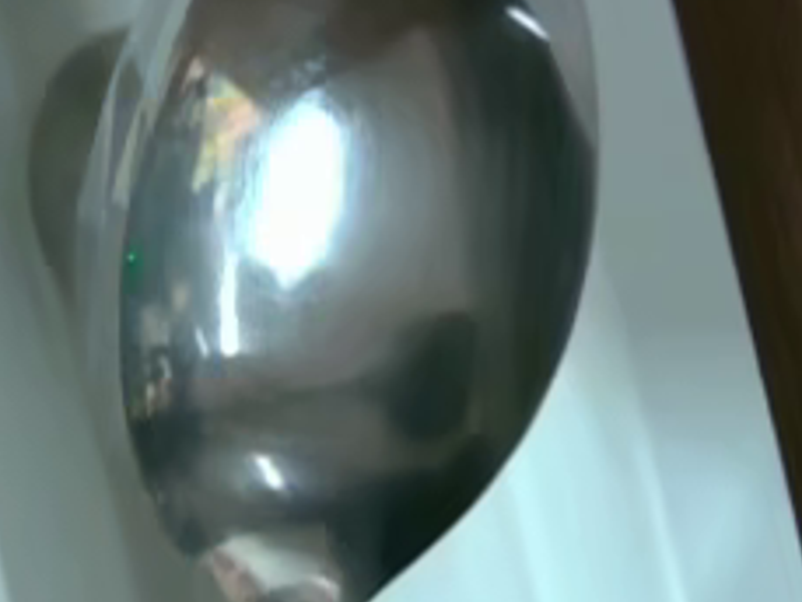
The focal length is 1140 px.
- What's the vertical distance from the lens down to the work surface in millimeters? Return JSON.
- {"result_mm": 215}
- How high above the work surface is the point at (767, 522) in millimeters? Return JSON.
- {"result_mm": 50}
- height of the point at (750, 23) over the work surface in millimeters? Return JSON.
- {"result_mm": 0}
